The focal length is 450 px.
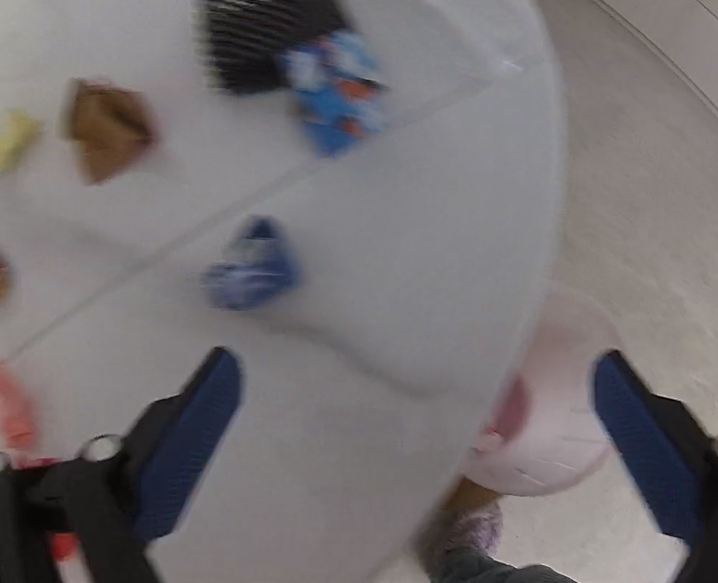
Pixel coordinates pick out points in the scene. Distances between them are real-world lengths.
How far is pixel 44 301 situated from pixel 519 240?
12.93 inches

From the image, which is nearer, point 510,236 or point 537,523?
point 510,236

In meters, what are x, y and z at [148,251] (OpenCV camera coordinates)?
(-0.139, -0.023, 0.272)

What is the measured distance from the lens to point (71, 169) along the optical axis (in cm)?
29.2

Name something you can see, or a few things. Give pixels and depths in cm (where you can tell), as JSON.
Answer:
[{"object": "brown wrapper", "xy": [107, 120], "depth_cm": 26.8}, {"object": "blue-white packet", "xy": [336, 90], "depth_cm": 24.6}, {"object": "yellow wrapper", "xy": [9, 138]}, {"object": "black ridged tray", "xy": [271, 22], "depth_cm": 28.7}, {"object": "blue wrapper", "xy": [252, 265], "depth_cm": 23.6}, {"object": "bin", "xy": [540, 433], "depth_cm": 59.0}]

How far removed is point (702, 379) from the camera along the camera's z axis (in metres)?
0.946

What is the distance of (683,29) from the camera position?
110.0 cm

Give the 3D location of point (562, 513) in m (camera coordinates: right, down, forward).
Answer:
(0.448, 0.533, 0.881)

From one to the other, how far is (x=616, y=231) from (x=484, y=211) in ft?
3.310

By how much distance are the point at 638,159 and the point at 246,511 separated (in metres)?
1.396

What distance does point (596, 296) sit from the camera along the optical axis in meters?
1.020

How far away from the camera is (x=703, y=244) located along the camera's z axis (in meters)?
1.062

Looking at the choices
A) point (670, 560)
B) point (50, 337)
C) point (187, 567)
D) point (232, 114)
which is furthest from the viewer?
point (670, 560)

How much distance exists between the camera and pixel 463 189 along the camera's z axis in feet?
0.930

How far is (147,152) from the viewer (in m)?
0.294

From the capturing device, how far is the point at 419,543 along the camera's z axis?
34.22 inches

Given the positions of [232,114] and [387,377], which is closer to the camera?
[387,377]

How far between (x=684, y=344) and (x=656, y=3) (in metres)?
1.242
